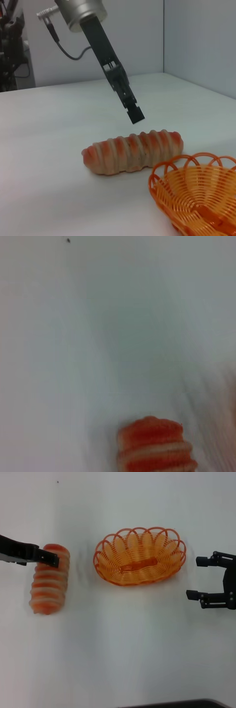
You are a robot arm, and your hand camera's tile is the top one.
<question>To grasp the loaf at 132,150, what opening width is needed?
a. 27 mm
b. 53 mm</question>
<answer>b</answer>
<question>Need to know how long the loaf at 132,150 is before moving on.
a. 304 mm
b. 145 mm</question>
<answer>b</answer>
